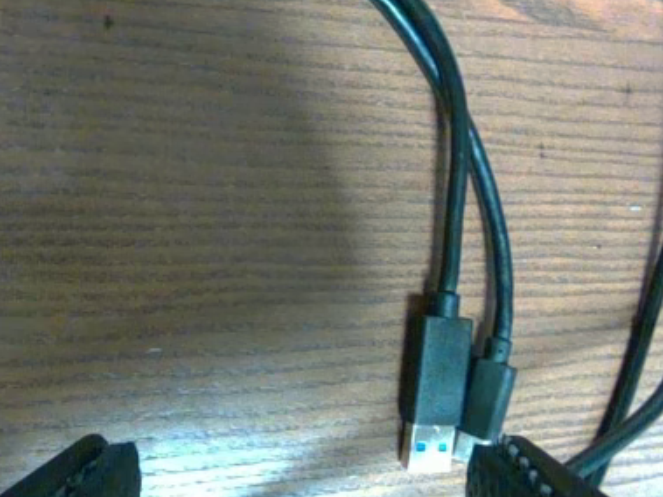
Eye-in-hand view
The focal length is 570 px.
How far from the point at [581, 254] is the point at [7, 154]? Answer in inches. Close to 5.9 in.
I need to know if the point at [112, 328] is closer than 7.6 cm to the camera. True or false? false
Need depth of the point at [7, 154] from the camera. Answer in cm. That's 11.3 cm.
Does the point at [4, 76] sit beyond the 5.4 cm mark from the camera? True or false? true
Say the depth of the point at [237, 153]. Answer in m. The camera is 0.131 m from the point at [237, 153].
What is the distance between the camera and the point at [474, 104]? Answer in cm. About 15.6 cm from the camera.
